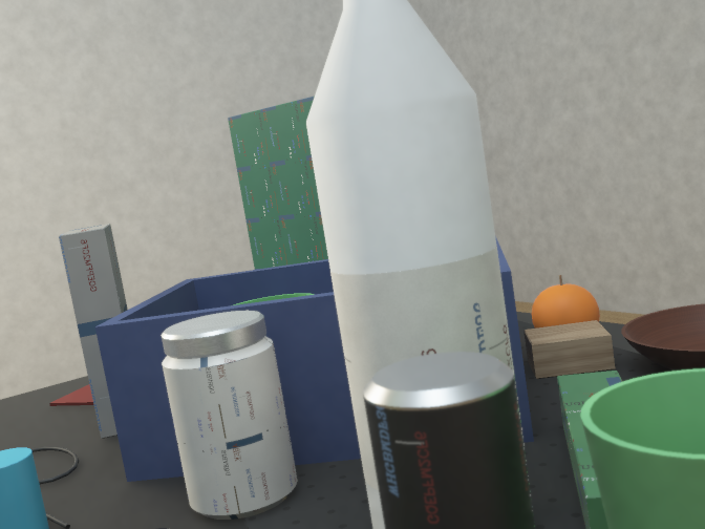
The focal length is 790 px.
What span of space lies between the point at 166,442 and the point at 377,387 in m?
0.354

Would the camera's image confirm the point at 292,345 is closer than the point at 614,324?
Yes

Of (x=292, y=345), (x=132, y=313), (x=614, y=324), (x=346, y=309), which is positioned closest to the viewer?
(x=346, y=309)

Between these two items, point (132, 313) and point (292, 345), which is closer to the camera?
point (292, 345)

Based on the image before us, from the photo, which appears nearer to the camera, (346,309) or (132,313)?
(346,309)

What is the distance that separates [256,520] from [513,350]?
0.202 m

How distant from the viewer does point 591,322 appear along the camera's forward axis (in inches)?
28.08

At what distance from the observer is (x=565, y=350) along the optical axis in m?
0.672

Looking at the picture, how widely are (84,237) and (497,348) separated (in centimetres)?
42.7

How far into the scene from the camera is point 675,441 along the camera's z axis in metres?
0.303

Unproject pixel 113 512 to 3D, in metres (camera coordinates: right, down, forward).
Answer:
(-0.163, 0.170, 0.537)

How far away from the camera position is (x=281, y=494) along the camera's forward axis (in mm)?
502

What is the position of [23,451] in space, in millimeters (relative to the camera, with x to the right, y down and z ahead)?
(-219, 124, 521)

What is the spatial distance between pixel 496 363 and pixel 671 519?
7.2 cm

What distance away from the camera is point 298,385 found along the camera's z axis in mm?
561

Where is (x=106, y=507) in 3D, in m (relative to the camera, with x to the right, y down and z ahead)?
(-0.172, 0.169, 0.548)

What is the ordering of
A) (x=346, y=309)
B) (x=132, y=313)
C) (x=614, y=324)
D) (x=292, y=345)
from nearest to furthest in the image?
(x=346, y=309), (x=292, y=345), (x=132, y=313), (x=614, y=324)

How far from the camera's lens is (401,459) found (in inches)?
10.29

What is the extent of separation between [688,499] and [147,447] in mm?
436

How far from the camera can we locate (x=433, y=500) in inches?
10.17

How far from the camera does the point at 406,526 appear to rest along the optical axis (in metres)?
0.266

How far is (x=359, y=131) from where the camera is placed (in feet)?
1.211

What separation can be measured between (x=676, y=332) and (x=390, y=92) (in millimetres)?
446
